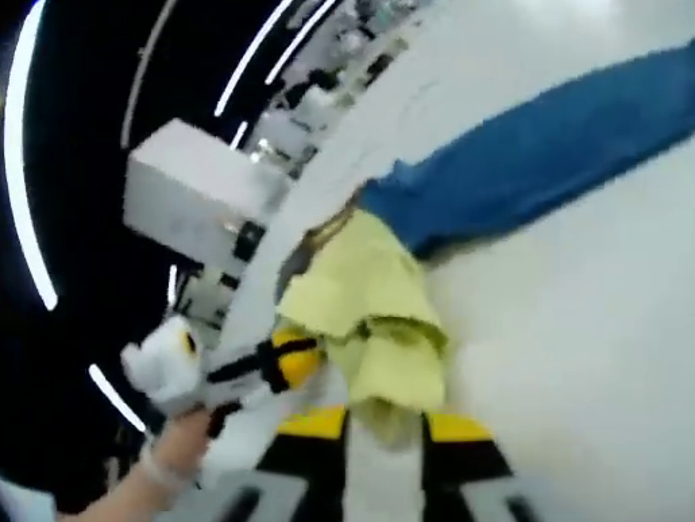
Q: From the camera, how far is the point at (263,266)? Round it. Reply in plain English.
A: The camera is separated from the point at (263,266) by 96 centimeters.
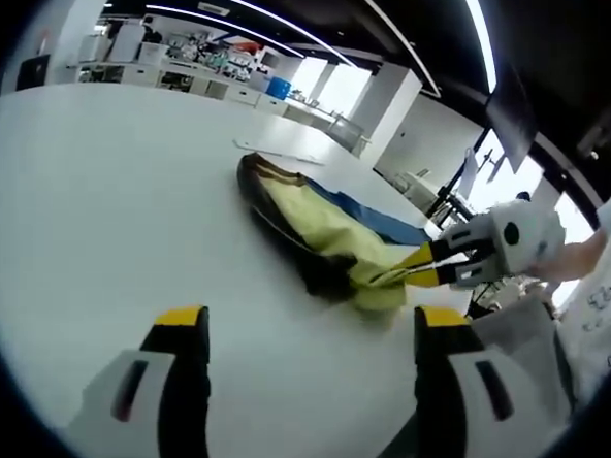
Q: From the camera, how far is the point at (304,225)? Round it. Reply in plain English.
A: The camera is separated from the point at (304,225) by 28 centimeters.
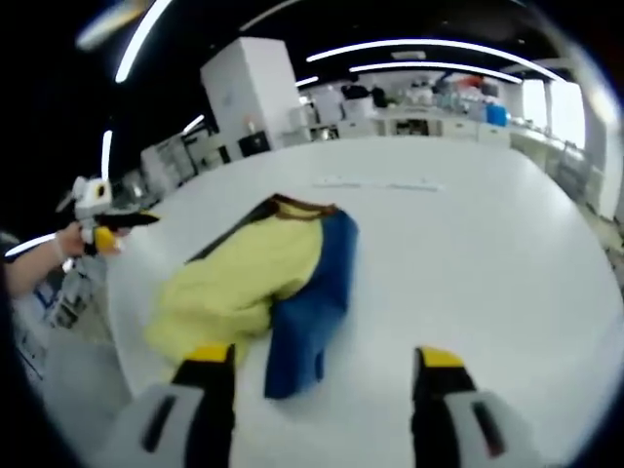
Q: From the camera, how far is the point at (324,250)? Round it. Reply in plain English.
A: The camera is separated from the point at (324,250) by 27 centimeters.
